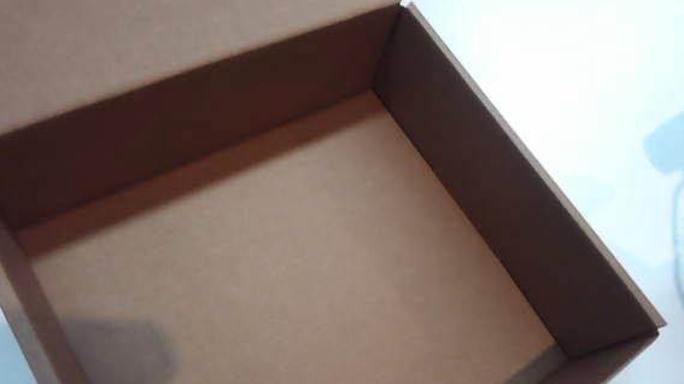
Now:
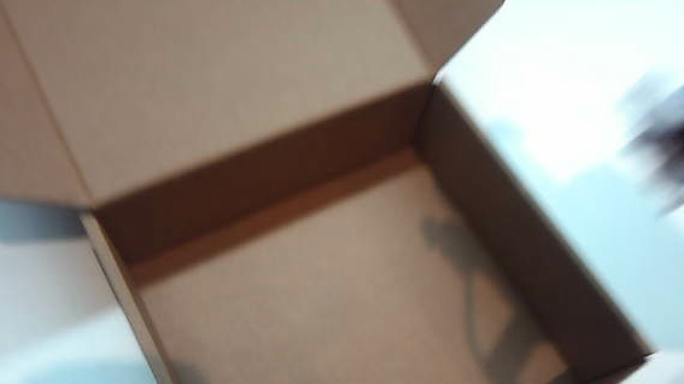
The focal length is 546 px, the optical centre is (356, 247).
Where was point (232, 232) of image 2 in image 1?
[153, 189]
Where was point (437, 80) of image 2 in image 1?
[405, 2]
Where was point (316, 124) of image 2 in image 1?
[255, 50]
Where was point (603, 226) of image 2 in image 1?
[589, 182]
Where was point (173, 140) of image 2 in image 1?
[63, 62]
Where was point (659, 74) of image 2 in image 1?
[641, 17]
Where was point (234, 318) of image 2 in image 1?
[157, 294]
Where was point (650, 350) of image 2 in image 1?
[663, 321]
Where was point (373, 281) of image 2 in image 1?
[330, 247]
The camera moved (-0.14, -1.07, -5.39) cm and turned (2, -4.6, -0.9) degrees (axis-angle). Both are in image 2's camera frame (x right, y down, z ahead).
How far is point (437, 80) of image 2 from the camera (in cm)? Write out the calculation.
Match in image 1: (405, 2)
Lens distortion: small
Without the rotation = (405, 2) rotated by (-2, 4.6, 0.9) degrees = (452, 23)
Disparity in y = 23 - 80 = -57 px
Pixels from centre = 23 - 247 = -224 px
Depth = (focal length * move down - pixels from centre * move ahead) / disparity = (546 * (-1.07) - (-224) * (-5.39)) / (-57) = (-584.22 - 1207.36) / (-57) = -1791.58 / (-57) = 31.4 cm
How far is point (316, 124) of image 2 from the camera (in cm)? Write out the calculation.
Match in image 1: (255, 50)
Lens distortion: small
Without the rotation = (255, 50) rotated by (-2, 4.6, 0.9) degrees = (304, 72)
Disparity in y = 72 - 124 = -52 px
Pixels from centre = 72 - 247 = -175 px
Depth = (focal length * move down - pixels from centre * move ahead) / disparity = (546 * (-1.07) - (-175) * (-5.39)) / (-52) = (-584.22 - 943.25) / (-52) = -1527.47 / (-52) = 29.4 cm
